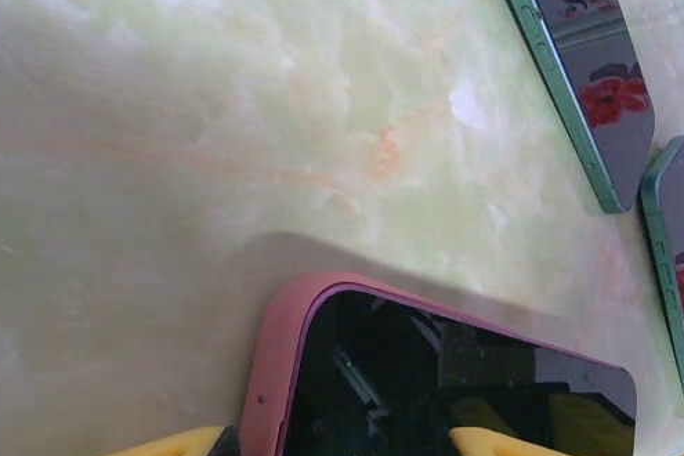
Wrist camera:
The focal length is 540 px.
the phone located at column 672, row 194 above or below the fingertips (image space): above
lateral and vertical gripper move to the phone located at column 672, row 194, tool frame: right 16.0 centimeters, then down 3.1 centimeters
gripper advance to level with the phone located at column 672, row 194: 17.6 centimeters
